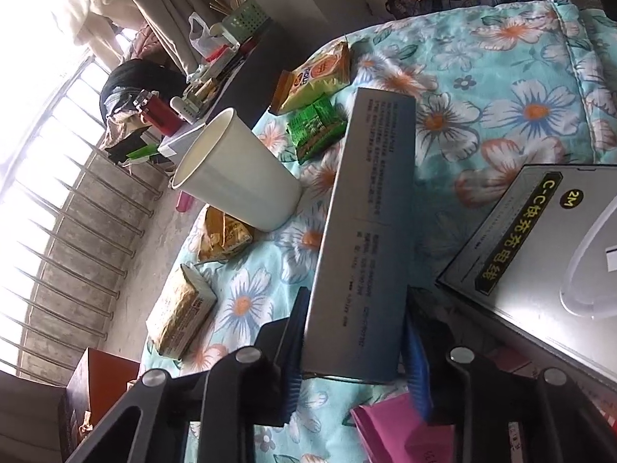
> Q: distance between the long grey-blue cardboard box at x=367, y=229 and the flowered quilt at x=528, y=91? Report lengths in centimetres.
approx 16.6 centimetres
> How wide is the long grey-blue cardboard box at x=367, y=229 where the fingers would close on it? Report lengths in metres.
Looks like 0.032 metres.
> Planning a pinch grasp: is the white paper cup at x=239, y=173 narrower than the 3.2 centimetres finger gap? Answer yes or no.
No
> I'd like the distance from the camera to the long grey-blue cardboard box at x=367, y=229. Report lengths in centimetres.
It's roughly 11.4 centimetres from the lens.
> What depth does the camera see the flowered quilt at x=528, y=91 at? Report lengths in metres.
Close to 0.182 metres.
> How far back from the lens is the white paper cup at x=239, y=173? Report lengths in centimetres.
Looks like 20.2 centimetres.
